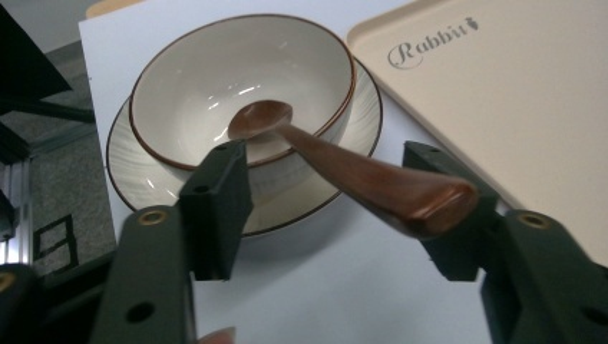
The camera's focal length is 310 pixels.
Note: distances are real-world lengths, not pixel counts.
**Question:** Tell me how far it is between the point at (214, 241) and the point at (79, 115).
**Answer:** about 142 cm

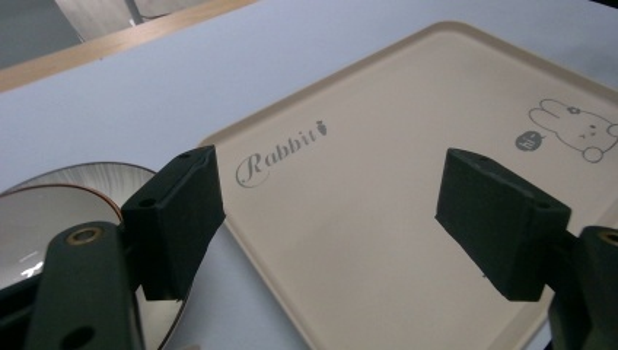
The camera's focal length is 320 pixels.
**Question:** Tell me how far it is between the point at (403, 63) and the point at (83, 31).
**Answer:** about 203 cm

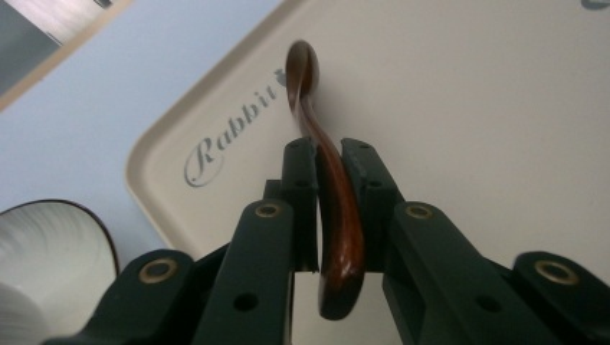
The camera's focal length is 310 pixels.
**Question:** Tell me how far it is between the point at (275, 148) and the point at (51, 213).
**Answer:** about 15 cm

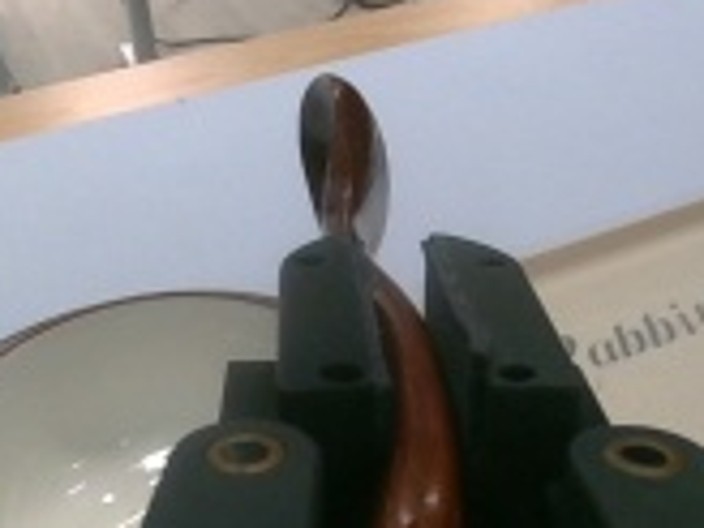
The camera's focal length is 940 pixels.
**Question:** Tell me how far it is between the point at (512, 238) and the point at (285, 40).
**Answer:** about 27 cm

